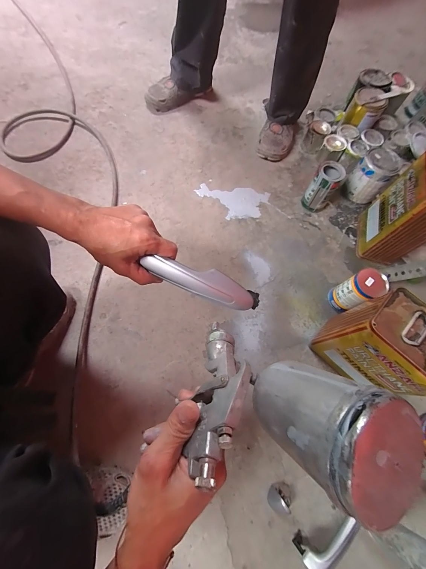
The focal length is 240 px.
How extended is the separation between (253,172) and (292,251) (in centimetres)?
30.5

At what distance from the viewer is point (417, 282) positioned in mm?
704

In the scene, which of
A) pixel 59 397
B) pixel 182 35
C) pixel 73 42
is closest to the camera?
pixel 59 397

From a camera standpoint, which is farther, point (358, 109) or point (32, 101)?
point (32, 101)

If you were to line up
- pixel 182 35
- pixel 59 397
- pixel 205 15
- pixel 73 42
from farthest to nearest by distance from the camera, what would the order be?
pixel 73 42, pixel 182 35, pixel 205 15, pixel 59 397

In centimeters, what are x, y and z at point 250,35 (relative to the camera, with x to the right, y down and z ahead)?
(17.3, -113.8, 111.4)

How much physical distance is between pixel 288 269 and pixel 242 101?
0.700m

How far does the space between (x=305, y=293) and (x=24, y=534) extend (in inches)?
25.52

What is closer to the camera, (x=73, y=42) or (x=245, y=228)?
(x=245, y=228)

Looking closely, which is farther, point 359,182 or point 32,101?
point 32,101

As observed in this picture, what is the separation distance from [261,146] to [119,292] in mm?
645

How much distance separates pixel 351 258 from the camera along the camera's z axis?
2.366 feet

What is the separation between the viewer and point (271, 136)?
2.634 feet

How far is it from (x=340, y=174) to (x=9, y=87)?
4.102ft

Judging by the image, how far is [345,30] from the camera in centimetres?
114.2

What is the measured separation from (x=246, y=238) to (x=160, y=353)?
39.7 cm

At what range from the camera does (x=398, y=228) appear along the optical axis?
583 mm

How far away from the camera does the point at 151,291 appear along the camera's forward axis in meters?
0.643

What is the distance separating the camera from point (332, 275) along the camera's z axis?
698 millimetres

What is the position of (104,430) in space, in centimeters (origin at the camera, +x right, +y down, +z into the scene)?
(-23.7, 31.9, 53.1)

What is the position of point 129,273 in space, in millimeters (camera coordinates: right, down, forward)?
(-107, -15, 312)

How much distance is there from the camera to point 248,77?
0.993m

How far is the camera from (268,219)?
2.446 feet
